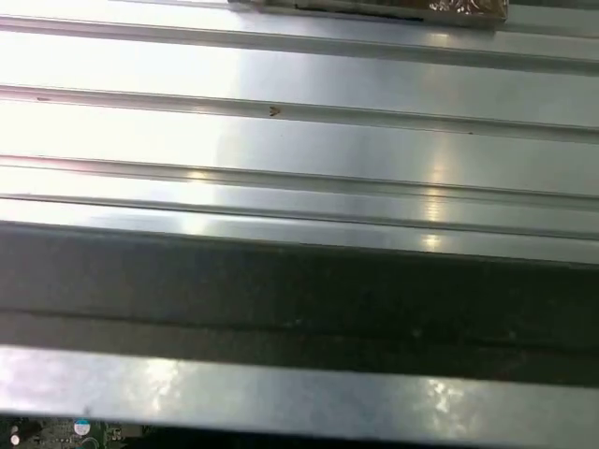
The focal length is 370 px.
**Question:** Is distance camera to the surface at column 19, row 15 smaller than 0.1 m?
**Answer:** nope

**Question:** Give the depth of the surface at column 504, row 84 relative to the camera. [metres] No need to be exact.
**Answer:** about 0.21 m

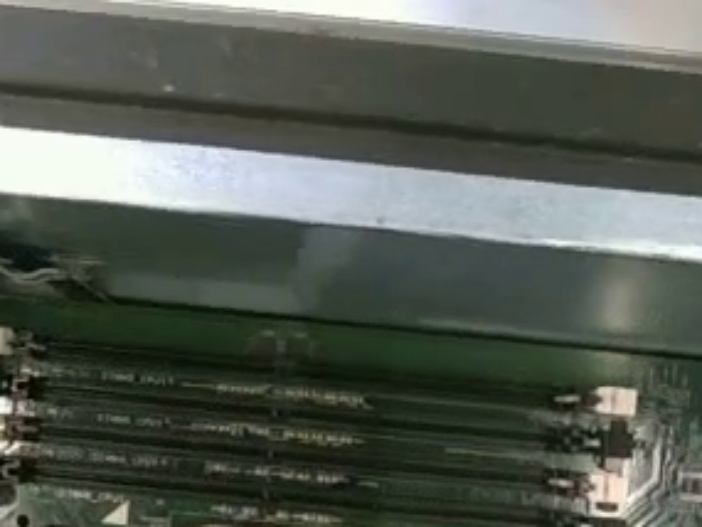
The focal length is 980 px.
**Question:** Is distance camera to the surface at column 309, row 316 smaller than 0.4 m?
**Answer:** yep

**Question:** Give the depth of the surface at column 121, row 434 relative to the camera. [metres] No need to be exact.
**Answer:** about 0.23 m

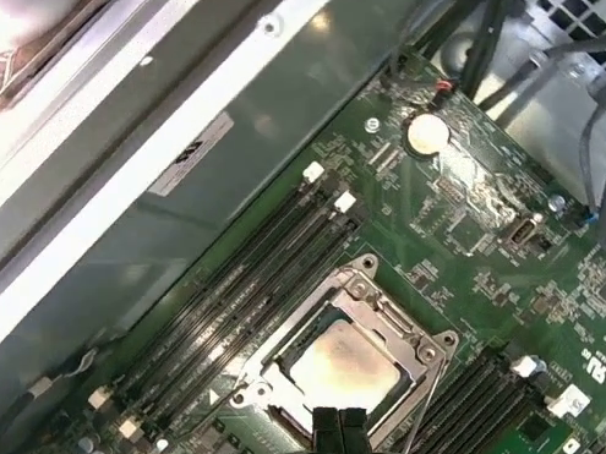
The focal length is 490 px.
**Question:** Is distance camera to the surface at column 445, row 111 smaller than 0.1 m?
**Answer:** nope

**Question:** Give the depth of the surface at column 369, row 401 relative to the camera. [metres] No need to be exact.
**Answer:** about 0.23 m

